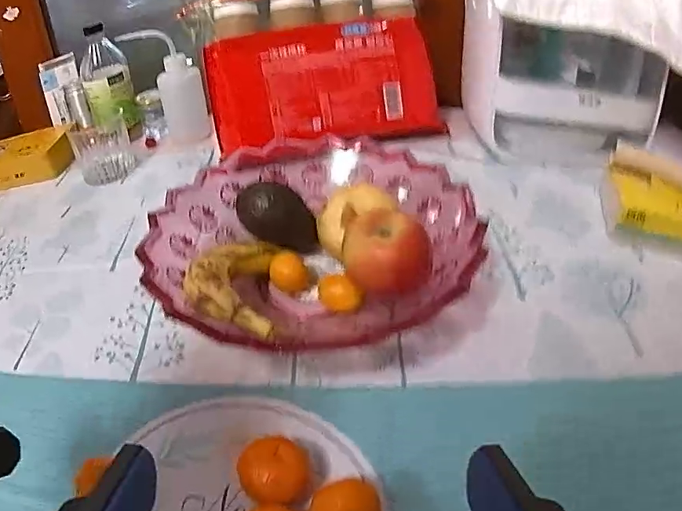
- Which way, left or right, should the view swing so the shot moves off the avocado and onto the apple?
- right
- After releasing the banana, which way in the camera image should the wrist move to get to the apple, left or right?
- right
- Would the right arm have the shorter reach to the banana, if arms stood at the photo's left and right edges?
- no
